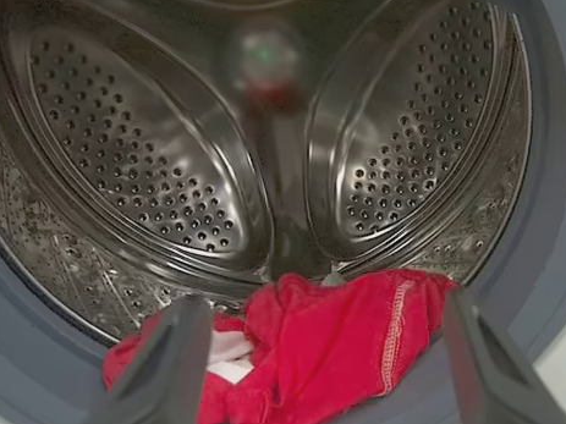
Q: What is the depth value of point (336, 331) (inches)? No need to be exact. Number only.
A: 13
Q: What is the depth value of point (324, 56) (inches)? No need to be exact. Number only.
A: 22
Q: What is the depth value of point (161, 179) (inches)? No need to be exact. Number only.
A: 24
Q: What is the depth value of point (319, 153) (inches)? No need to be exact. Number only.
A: 24
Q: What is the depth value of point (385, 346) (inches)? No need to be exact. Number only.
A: 13
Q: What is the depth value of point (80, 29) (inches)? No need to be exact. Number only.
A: 22
